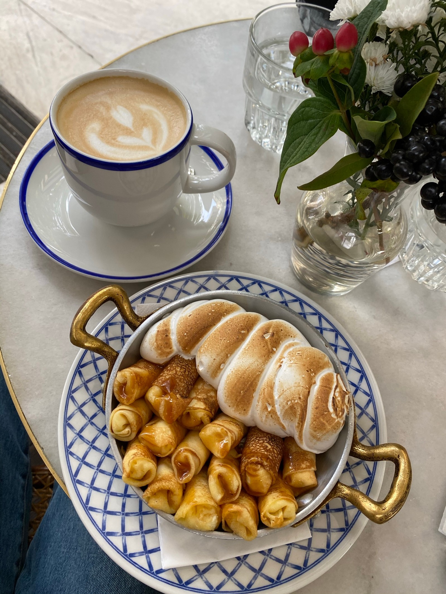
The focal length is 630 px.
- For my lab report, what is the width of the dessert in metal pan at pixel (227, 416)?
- 14.4cm
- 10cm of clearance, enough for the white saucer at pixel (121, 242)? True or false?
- false
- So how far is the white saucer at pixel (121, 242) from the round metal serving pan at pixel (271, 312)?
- 13.6cm
